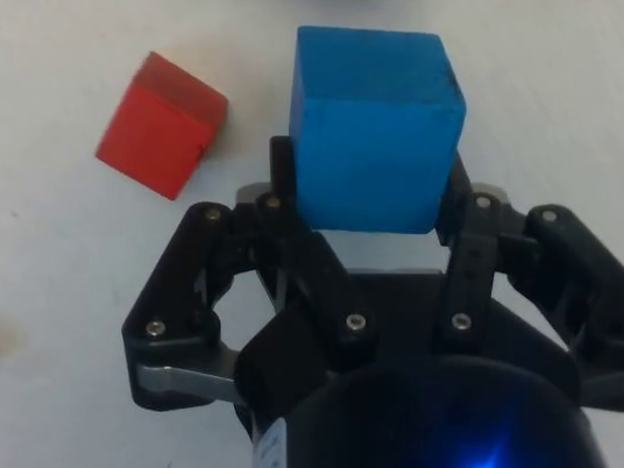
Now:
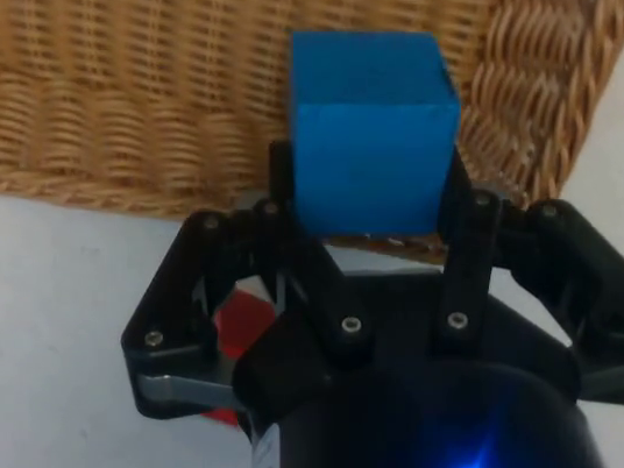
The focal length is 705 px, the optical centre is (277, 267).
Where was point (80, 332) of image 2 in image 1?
[15, 94]
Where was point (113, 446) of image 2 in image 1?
[44, 236]
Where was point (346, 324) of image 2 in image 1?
moved
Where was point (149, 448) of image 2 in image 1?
[79, 244]
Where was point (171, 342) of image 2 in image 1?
moved
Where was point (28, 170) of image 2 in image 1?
out of view
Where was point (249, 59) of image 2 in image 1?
out of view
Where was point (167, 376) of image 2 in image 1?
moved
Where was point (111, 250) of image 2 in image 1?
[47, 0]
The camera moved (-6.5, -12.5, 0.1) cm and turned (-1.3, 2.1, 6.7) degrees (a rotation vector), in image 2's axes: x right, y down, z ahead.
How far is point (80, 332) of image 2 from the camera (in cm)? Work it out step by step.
Same point in image 1: (15, 94)
Lens distortion: small
Corrected for the turn = (15, 94) rotated by (1.3, -2.1, -6.7) degrees = (-36, 108)
Disparity in y = 108 - 332 = -224 px
Pixels from centre = 108 - 267 = -159 px
Depth = (focal length * move down - pixels from centre * move ahead) / disparity = (705 * (-12.5) - (-159) * 0.1) / (-224) = (-8812.5 - (-15.9)) / (-224) = -8796.6 / (-224) = 39.3 cm
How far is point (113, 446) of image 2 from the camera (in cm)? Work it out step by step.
Same point in image 1: (44, 236)
Lens distortion: small
Corrected for the turn = (44, 236) rotated by (1.3, -2.1, -6.7) degrees = (12, 249)
Disparity in y = 249 - 446 = -197 px
Pixels from centre = 249 - 267 = -18 px
Depth = (focal length * move down - pixels from centre * move ahead) / disparity = (705 * (-12.5) - (-18) * 0.1) / (-197) = (-8812.5 - (-1.8)) / (-197) = -8810.7 / (-197) = 44.7 cm
